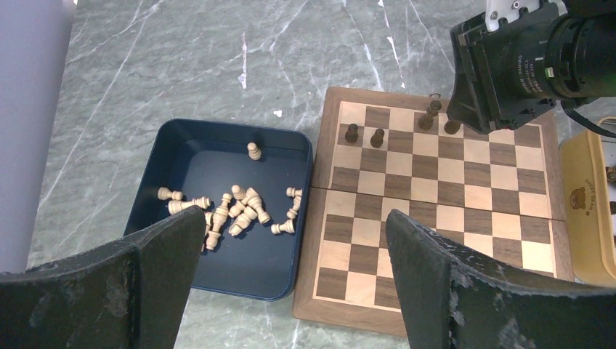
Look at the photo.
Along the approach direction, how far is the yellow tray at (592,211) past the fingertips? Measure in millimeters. Looks like 106 mm.
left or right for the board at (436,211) My answer: right.
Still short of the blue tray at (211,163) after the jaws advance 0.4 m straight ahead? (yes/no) No.
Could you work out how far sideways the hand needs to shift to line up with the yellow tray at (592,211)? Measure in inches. That's 12.4 in to the right.
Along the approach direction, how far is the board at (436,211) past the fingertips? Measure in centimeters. 11.5 cm along the approach axis.
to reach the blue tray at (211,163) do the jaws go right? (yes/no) No.
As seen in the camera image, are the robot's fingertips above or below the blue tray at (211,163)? The robot's fingertips appear below the blue tray at (211,163) in the camera image.
